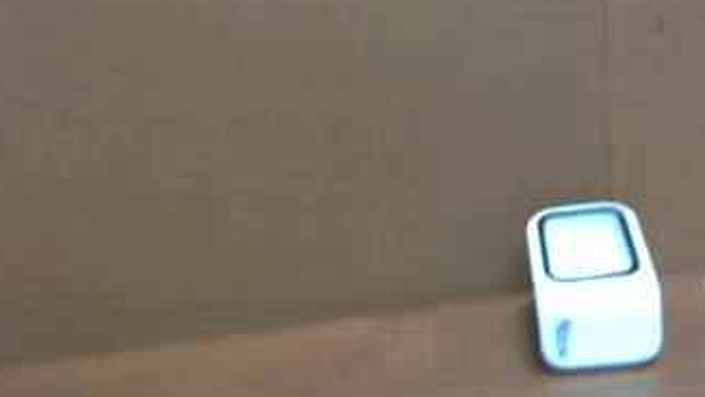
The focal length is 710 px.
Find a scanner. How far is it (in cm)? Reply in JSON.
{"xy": [597, 285], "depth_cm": 51.5}
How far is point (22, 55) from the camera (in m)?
0.582
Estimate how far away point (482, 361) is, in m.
0.556
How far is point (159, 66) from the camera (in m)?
0.585
